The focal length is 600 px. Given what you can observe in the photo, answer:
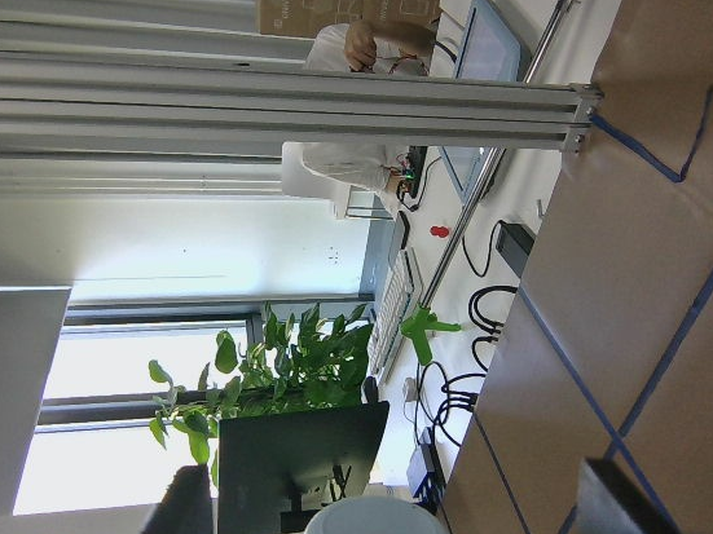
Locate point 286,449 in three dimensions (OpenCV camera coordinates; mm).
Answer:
(-131, 341, 1129)

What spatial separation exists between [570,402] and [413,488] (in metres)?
0.743

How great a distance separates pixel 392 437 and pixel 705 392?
1.132m

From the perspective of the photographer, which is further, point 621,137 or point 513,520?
point 513,520

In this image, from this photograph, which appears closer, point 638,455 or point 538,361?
point 638,455

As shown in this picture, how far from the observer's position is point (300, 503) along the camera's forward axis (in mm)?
1273

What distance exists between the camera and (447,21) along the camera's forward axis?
1.180 meters

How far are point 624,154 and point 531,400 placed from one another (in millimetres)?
329

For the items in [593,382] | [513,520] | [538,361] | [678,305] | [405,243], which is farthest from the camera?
[405,243]

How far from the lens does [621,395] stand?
1.936 feet

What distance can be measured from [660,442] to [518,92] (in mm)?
347

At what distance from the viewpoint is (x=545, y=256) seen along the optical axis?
71.7 cm

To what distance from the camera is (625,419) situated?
0.587m

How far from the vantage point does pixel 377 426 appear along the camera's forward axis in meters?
1.167

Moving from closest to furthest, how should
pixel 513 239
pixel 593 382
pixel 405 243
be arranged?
pixel 593 382
pixel 513 239
pixel 405 243

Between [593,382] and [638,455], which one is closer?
[638,455]

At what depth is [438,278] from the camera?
1.049 metres

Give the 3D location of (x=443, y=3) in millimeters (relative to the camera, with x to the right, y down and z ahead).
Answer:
(174, -529, 1200)

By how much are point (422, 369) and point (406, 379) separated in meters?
0.064

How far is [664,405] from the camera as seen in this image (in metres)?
0.535

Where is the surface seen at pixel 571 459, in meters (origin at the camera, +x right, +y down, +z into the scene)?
(0.238, 0.214, 0.676)

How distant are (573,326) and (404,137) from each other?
0.929 ft

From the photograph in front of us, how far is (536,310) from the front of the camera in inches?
29.15
